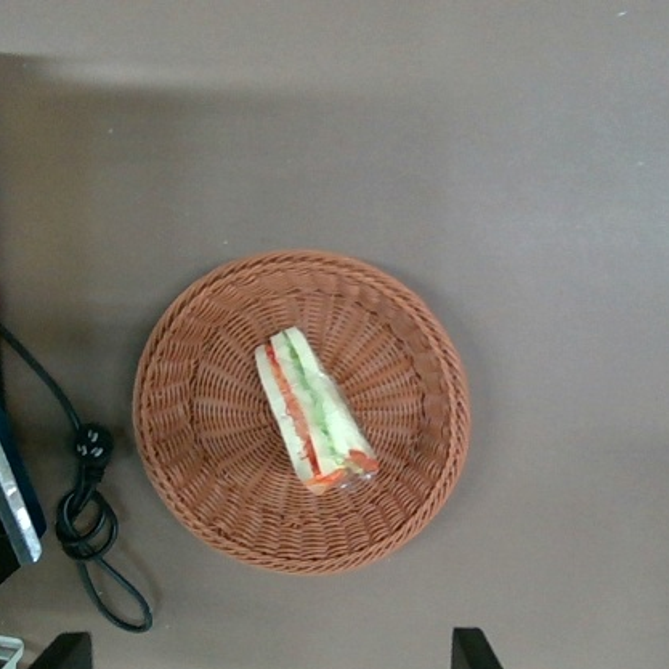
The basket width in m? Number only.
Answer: 0.293
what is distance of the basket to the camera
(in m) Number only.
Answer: 0.584
